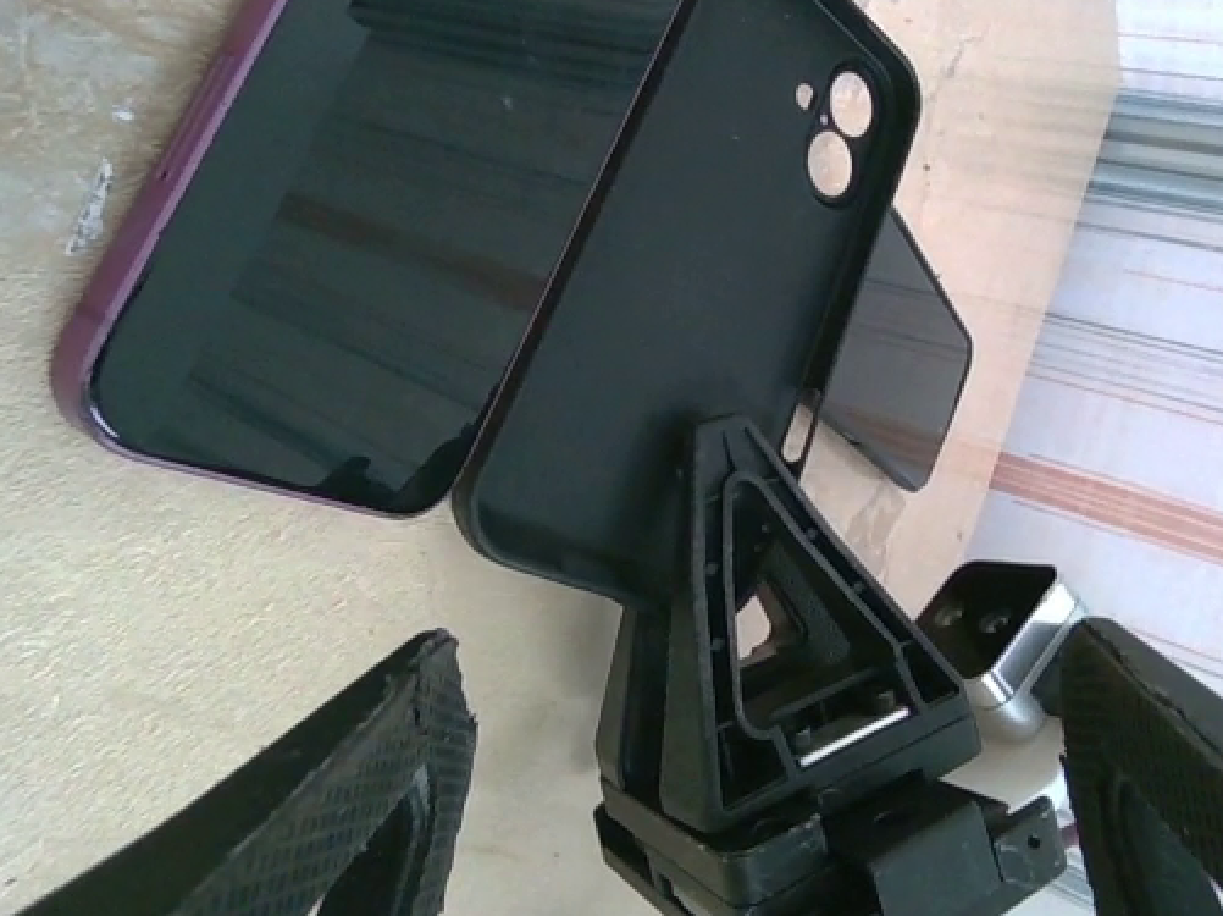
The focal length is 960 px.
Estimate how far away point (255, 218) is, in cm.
13.0
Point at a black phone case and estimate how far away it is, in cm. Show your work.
Location: (704, 289)
Opposite edges: (575, 584), (849, 0)
Size in pixels = sqrt((849 - 575)^2 + (584 - 0)^2) = 645 px
Physical size ≈ 16.4 cm
Depth = focal length * physical size / size in pixels = 960 * 16.4 / 645 = 24.4 cm
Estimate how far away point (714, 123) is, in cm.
22.4
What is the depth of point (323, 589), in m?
0.16
